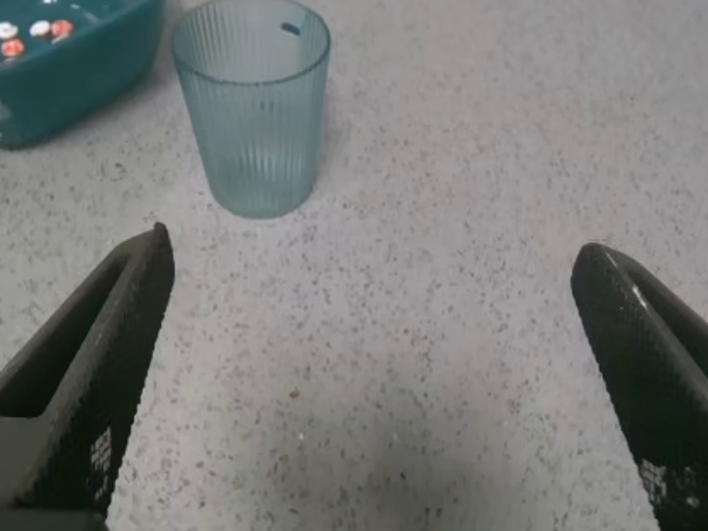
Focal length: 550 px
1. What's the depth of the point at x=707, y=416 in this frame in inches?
About 3.2 inches.
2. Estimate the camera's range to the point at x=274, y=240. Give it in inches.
About 13.7 inches.
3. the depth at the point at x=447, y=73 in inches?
About 18.4 inches.
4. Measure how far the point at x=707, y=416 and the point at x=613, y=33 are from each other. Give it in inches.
About 21.1 inches.
